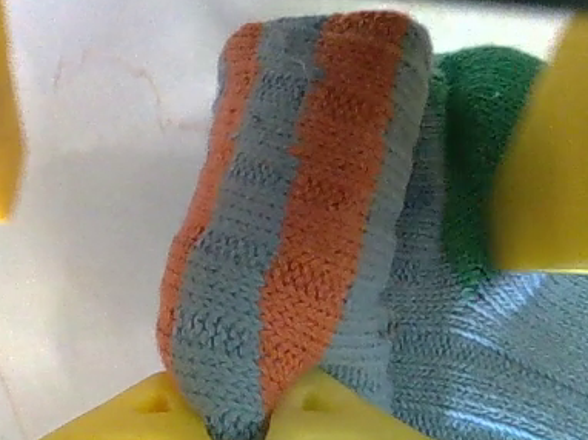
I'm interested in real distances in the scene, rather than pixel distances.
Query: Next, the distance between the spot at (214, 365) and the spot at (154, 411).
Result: ~1.1 cm
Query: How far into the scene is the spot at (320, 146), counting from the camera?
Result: It's roughly 8.4 cm from the lens.
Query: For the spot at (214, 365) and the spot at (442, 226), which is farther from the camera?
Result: the spot at (442, 226)
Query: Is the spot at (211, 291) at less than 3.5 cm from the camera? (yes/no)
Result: no
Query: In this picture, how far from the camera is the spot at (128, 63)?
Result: Estimated at 12.0 cm.
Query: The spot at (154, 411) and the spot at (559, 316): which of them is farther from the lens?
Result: The spot at (559, 316) is the more distant one.
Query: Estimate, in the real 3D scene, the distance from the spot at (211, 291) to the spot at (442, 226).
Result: It comes to 5.0 cm.
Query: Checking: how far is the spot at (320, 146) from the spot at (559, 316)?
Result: Roughly 5.8 cm in a straight line.
